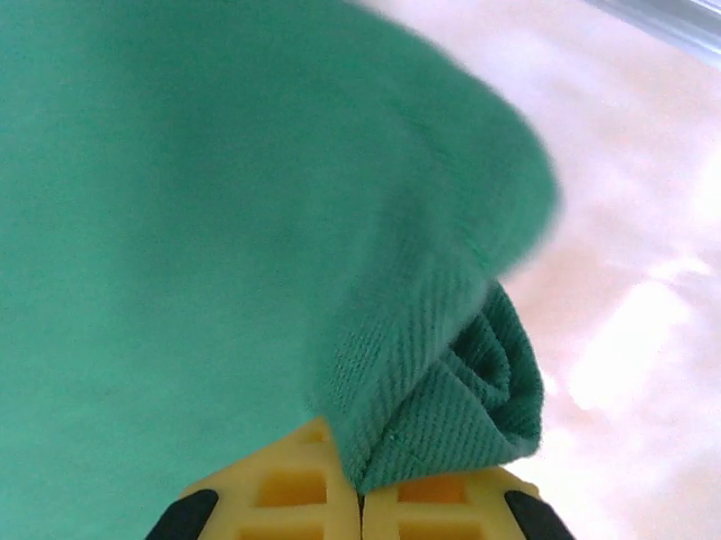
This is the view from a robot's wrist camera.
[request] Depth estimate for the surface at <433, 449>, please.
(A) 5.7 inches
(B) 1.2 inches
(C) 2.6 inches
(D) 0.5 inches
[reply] (C)
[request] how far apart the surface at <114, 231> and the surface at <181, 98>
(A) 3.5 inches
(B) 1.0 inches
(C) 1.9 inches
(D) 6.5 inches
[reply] (C)
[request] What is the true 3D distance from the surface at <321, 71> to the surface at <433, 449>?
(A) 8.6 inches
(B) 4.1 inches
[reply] (B)
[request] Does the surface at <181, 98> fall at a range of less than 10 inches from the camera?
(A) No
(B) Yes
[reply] (B)
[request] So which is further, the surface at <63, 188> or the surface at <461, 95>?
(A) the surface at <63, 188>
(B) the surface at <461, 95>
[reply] (A)
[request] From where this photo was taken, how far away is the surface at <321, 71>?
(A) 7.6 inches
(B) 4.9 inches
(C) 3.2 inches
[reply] (B)
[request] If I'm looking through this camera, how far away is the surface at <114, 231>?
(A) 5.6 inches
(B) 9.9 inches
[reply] (A)
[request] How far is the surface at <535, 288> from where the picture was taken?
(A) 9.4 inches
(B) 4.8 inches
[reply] (B)
